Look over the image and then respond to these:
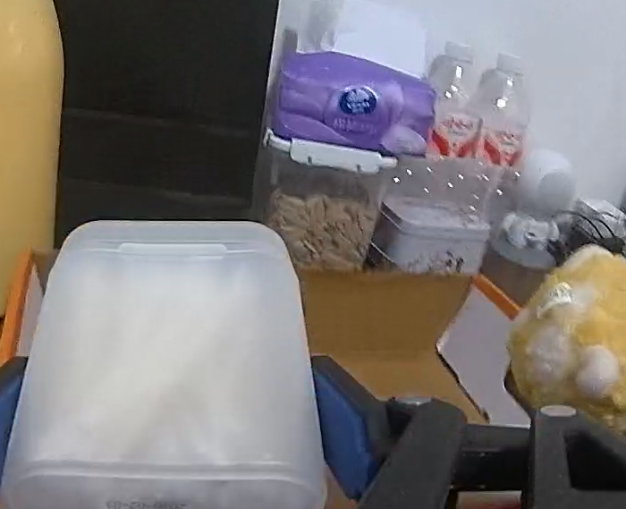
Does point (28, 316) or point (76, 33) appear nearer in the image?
point (28, 316)

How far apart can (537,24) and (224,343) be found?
2.343 feet

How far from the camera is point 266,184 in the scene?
613mm

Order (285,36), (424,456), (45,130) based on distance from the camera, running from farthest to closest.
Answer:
(285,36) → (45,130) → (424,456)

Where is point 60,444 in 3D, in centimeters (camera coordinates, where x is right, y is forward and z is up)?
(-4.2, 10.5, -3.3)

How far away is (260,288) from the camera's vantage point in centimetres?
14.1

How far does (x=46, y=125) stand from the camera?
0.425 m

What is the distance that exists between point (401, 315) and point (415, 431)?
0.401 metres

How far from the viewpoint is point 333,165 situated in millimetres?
566

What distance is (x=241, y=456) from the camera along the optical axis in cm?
11.1

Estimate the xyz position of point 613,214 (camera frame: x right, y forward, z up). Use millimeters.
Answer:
(379, 777, 43)

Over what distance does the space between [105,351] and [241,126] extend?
1.501ft

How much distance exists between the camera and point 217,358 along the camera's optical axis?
0.128 metres

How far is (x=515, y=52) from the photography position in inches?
28.71

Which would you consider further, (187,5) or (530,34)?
(530,34)

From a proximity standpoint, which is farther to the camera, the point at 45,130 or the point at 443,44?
the point at 443,44

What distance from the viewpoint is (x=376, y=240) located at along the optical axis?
2.180 ft

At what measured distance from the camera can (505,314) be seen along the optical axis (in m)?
0.465

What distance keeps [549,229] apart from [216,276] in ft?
2.342

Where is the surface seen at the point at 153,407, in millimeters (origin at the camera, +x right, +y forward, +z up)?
(-28, 117, -28)

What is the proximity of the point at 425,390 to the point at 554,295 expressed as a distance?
29.3 centimetres

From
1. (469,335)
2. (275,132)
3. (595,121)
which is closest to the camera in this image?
(469,335)

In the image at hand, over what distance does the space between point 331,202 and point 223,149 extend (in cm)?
10.7
